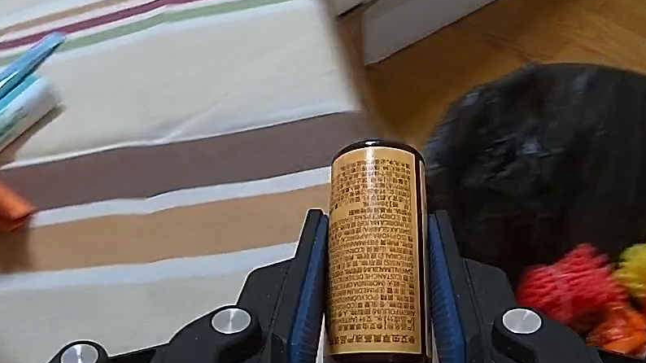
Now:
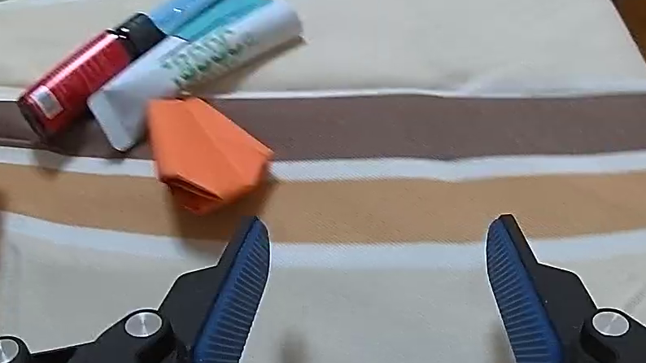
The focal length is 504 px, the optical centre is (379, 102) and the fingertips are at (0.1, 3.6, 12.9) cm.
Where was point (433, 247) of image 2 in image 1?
[121, 267]
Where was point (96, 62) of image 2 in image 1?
out of view
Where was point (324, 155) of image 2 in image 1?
[56, 204]
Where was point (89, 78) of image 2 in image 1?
out of view
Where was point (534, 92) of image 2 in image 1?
[227, 129]
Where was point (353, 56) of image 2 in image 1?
[95, 119]
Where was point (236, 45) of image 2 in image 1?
[10, 122]
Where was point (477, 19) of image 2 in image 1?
[192, 72]
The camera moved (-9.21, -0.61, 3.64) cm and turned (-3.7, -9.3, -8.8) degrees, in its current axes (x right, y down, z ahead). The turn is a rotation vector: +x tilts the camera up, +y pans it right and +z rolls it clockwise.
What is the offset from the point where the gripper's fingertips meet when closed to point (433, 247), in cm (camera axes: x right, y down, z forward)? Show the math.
Match in image 1: (121, 267)
Lens distortion: too large to triangulate
Depth ≈ 14.7 cm
Right of the camera = (x − centre x) × depth / focal length = (433 − 379) × 14.7 / 504 = 1.6 cm
Down from the camera = (y − centre y) × depth / focal length = (247 − 102) × 14.7 / 504 = 4.2 cm
From the fingertips = (right, down, depth) − fingertips = (1.6, 4.2, 14.7) − (0.1, 3.6, 12.9) = (1.5, 0.6, 1.8) cm
Between the fingers? no
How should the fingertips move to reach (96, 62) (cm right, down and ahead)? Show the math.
Match in image 1: out of view, so can't triangulate
Depth ≈ 18.5 cm
Right of the camera ≈ -11.8 cm
Down from the camera ≈ -1.7 cm
From the fingertips = (right, down, depth) − fingertips = (-11.8, -1.7, 18.5) − (0.1, 3.6, 12.9) = (-11.9, -5.3, 5.6) cm
Between the fingers? no
